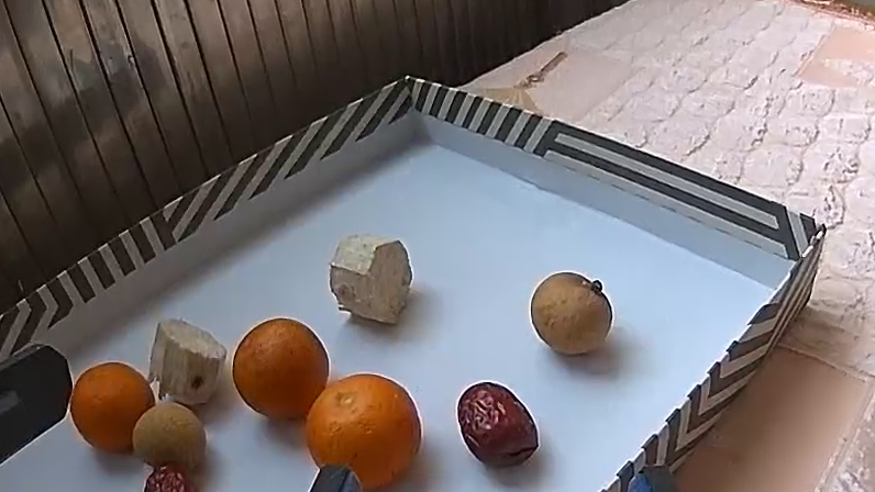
Along the horizontal axis of the image, is the wrinkled red date @ (499, 433) left or right of the orange @ (365, 423)?
Answer: right
Please say whether the small brown fruit @ (573, 313) is narrow enough for gripper fingers that open to 1 cm.
Answer: no
For reaching the small brown fruit @ (573, 313), does the orange @ (365, 423) go up or down in the picture?
Answer: up
So in this shot, is the orange @ (365, 423) right or left of the small brown fruit @ (573, 313)?
Answer: left
Ignoring left and right, is the wrinkled red date @ (499, 433) up or down from the small brown fruit @ (573, 313) in the picture?
Answer: down
